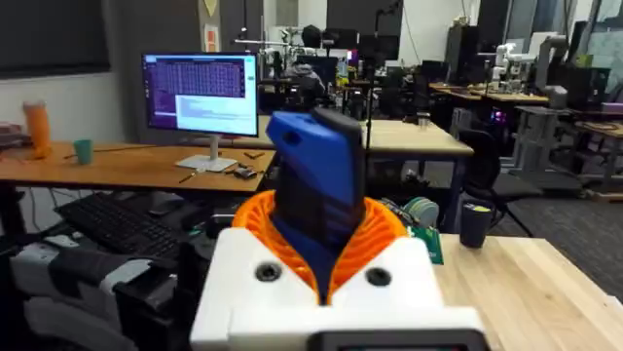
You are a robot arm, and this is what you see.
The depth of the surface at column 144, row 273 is 14.9 inches.
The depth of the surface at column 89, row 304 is 15.5 inches.
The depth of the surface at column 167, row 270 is 15.0 inches.
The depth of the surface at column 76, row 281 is 15.5 inches.
